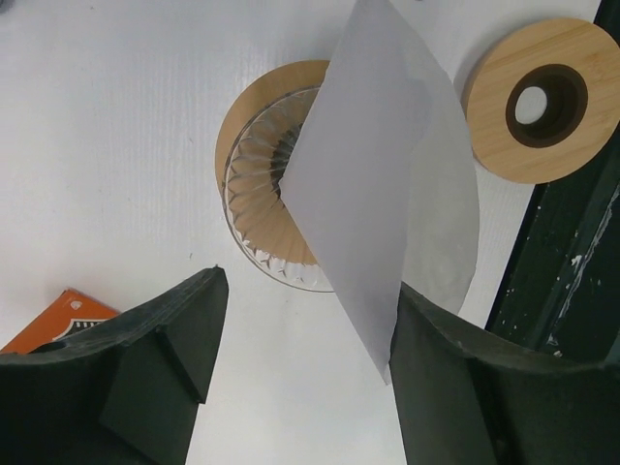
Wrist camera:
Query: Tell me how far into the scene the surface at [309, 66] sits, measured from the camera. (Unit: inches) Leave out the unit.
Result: 8.0
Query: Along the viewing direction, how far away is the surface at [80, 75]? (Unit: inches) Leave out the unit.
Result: 11.7
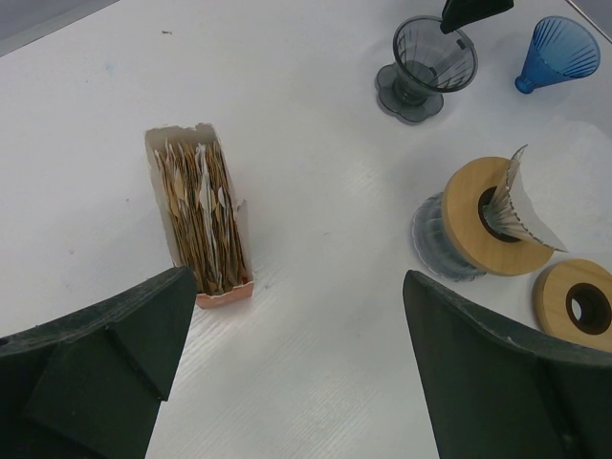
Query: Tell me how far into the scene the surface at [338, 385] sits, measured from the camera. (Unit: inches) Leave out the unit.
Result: 15.4
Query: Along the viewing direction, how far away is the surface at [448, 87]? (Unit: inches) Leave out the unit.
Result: 17.0
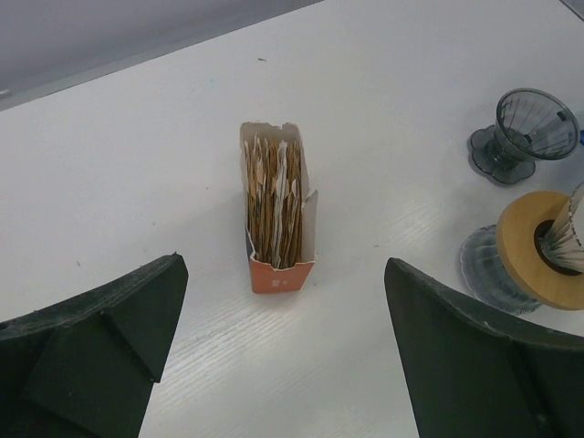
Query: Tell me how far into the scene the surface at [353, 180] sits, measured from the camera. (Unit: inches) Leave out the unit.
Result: 18.5
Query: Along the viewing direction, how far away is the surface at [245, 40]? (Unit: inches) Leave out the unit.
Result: 21.4
